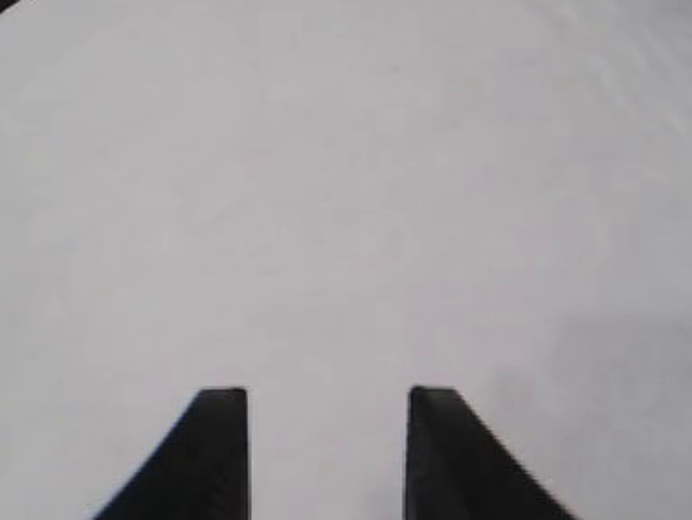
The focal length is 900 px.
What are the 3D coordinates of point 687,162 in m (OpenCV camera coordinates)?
(0.127, -0.036, 0.341)

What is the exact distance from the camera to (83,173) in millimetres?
488

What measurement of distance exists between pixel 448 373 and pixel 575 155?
0.10m

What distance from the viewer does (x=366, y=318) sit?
1.205 feet

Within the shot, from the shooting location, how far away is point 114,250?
449 mm

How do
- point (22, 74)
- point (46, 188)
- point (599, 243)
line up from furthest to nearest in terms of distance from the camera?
point (22, 74) → point (46, 188) → point (599, 243)

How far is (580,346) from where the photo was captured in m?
0.32

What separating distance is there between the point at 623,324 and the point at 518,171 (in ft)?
0.26

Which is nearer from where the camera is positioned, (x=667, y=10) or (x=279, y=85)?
(x=667, y=10)

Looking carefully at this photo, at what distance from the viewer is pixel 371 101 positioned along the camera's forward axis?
42.5 centimetres

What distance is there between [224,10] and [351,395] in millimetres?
258

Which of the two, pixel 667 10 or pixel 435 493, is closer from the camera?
pixel 435 493

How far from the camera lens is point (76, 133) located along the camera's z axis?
50.9cm

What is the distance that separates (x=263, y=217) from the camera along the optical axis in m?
0.42

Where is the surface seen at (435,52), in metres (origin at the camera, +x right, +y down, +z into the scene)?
(0.042, -0.098, 0.423)

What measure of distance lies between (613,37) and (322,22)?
15.4cm

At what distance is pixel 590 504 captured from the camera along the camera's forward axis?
0.978ft

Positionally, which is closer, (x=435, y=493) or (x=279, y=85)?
(x=435, y=493)

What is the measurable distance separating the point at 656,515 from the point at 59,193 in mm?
340

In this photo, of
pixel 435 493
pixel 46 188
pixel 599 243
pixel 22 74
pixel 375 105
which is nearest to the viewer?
pixel 435 493

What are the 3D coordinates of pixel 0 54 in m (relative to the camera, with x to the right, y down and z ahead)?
(-0.226, -0.135, 0.584)

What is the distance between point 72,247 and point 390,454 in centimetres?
21.7

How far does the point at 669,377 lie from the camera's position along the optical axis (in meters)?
0.31
